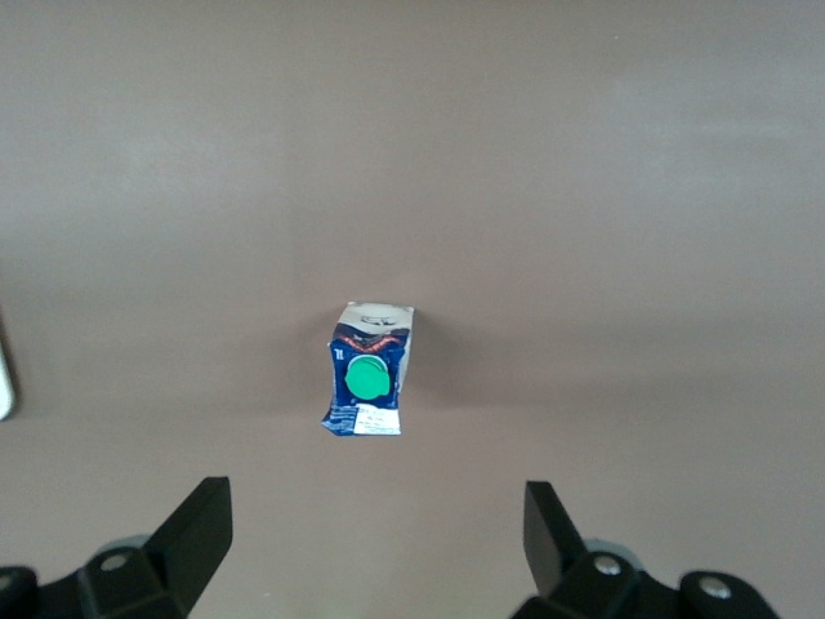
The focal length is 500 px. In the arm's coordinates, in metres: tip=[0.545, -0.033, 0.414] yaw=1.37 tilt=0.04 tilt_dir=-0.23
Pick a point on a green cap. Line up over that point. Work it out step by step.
Green cap: pixel (368, 377)
Where the gripper would land: (402, 312)
Error right in the image ≈ -0.024 m
Error up in the image ≈ -0.025 m
Image right, in the arm's axes = (cos(yaw), sin(yaw)) = (cos(1.37), sin(1.37)) = (0.199, 0.980)
Image up, in the arm's axes = (-sin(yaw), cos(yaw)) = (-0.980, 0.199)
Move = error right * image right + error up * image up = -0.024 * (0.199, 0.980) + (-0.025) * (-0.980, 0.199) = (0.020, -0.028) m
Target = tip + move = (0.545, -0.033) + (0.020, -0.028) = (0.565, -0.061) m
Distance to move = sqrt(0.020^2 + (-0.028)^2) = 0.034 m
Lined up before the move (within 0.02 m)? 0.034 >= 0.02, so no
